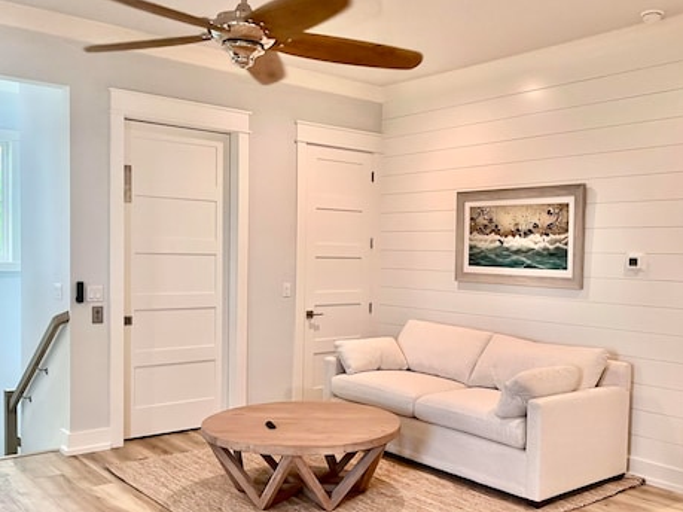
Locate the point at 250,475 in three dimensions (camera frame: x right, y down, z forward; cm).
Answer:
(-52, 127, 397)

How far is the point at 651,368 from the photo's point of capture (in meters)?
3.95

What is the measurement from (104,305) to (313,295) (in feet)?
5.35

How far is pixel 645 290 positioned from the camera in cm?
399

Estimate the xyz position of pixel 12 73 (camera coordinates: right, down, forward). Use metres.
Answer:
(-1.94, -1.08, 4.26)

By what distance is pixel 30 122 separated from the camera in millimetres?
5607

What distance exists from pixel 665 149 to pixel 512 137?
1.15m

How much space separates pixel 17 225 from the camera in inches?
251

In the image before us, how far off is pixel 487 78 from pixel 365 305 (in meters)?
2.12

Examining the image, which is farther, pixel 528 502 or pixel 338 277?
pixel 338 277

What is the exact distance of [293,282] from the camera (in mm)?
5426

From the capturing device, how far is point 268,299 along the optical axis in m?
5.30

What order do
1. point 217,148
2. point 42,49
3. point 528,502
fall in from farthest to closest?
1. point 217,148
2. point 42,49
3. point 528,502

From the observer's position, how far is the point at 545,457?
350 cm

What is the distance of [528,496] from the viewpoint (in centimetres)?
352

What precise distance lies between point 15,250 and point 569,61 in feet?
16.3

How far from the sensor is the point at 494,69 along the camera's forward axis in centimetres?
492

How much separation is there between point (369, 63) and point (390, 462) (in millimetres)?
2557

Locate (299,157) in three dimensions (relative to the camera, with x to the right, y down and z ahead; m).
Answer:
(-0.32, -0.78, 5.46)

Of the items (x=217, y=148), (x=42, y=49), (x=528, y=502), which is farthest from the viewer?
(x=217, y=148)

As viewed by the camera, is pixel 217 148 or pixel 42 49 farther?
pixel 217 148

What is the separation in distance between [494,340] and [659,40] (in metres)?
2.14

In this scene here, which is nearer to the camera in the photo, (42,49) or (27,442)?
(42,49)
